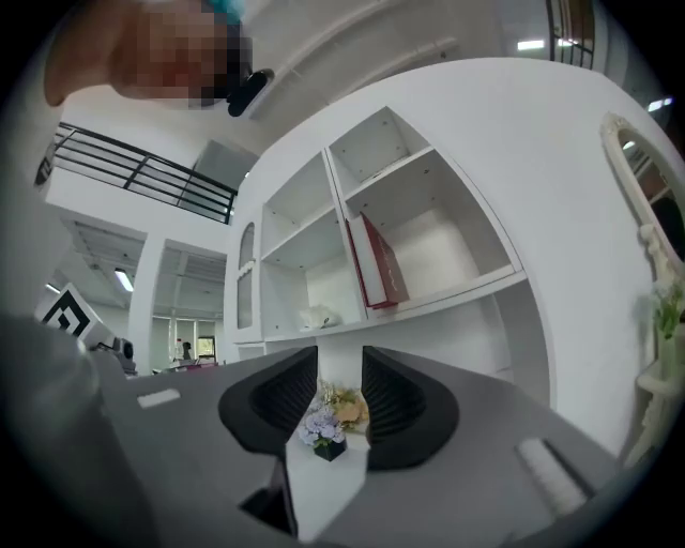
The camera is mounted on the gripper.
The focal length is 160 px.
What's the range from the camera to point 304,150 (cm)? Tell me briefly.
About 109.2cm.
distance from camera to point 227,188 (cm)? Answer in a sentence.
It's about 212.3cm away.
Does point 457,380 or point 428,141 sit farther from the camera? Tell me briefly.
point 428,141
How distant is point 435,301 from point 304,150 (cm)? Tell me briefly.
Looks like 138.4cm.
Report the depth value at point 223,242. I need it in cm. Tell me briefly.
About 179.7cm from the camera.
